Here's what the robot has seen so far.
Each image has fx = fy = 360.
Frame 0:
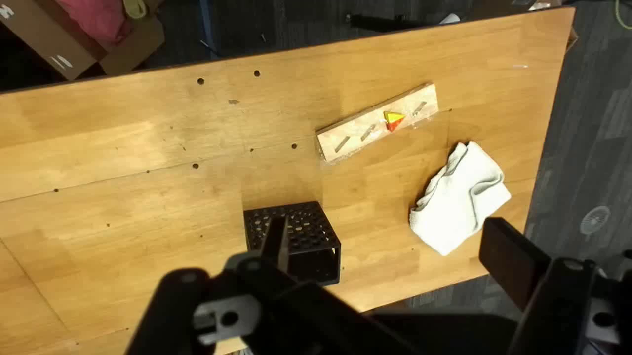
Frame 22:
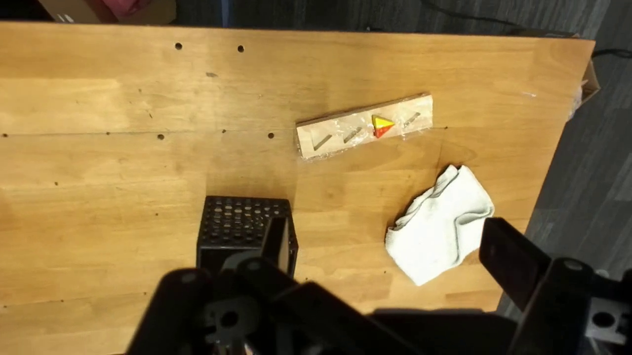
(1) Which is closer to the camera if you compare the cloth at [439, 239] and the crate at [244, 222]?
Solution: The crate.
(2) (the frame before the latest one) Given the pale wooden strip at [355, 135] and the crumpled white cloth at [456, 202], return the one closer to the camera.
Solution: The pale wooden strip.
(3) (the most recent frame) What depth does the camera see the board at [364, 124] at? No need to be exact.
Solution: 55 cm.
